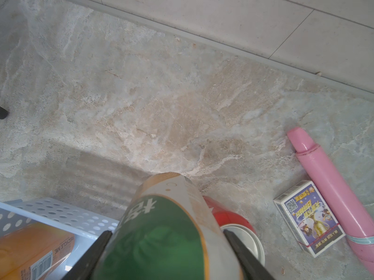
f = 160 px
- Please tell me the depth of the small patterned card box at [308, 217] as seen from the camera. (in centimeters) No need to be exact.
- The small patterned card box at [308, 217] sits about 26 centimeters away.
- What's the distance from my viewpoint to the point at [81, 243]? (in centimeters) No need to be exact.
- About 22 centimeters from the camera.
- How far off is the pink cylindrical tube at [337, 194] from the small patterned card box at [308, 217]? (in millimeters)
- ~52 millimeters
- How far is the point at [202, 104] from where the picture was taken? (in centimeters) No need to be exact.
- 28 centimeters.
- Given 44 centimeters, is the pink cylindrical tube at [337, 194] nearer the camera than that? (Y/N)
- Y.
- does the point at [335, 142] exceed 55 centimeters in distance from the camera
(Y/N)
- N.
